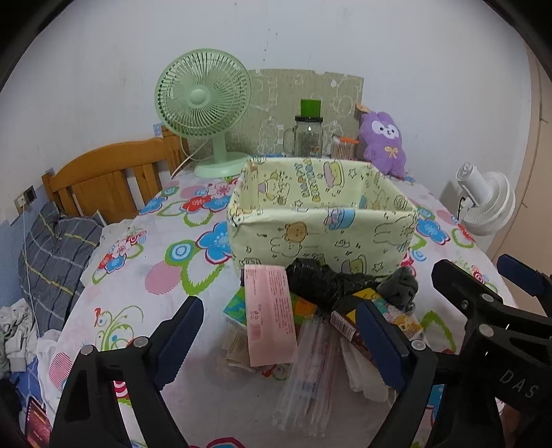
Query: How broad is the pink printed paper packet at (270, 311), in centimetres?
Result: 4.0 cm
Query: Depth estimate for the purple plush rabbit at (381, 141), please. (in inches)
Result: 19.7 in
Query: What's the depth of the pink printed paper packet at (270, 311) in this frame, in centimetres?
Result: 17.4 cm
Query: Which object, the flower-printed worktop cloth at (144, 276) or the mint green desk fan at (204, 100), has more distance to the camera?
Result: the mint green desk fan
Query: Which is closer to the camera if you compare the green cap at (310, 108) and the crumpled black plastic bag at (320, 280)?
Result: the crumpled black plastic bag
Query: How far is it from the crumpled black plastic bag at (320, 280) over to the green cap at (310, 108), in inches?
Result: 17.6 in
